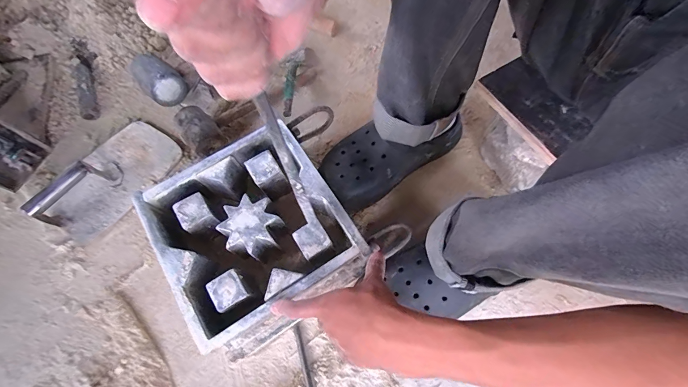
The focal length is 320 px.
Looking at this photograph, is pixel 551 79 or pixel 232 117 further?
pixel 232 117

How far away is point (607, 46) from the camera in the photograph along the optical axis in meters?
0.319

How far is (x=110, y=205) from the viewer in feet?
1.846

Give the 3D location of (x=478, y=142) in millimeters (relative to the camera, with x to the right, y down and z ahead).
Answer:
(244, -92, 588)

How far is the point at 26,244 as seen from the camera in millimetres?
542

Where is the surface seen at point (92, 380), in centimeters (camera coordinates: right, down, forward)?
(-36.3, 27.0, 46.5)

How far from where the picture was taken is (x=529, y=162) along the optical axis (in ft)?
1.606

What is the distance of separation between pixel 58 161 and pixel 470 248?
27.93 inches

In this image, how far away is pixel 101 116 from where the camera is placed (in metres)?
0.634

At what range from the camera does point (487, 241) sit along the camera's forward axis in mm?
256

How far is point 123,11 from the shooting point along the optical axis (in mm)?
734

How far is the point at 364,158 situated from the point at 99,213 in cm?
46.1

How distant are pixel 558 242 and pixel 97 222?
65.1 cm

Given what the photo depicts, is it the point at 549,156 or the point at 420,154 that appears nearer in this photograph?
the point at 549,156

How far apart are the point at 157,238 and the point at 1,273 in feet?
1.131

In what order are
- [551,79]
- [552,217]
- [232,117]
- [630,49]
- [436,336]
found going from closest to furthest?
[552,217] < [436,336] < [630,49] < [551,79] < [232,117]

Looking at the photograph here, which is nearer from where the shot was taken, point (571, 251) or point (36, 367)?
point (571, 251)

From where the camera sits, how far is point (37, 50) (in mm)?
682

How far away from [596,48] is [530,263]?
24.4 cm

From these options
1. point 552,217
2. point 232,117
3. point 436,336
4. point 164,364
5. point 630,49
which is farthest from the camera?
point 232,117

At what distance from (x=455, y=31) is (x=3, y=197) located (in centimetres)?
74.9

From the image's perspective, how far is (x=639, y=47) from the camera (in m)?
0.295

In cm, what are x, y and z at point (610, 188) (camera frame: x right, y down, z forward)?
(11.7, -0.2, 14.2)
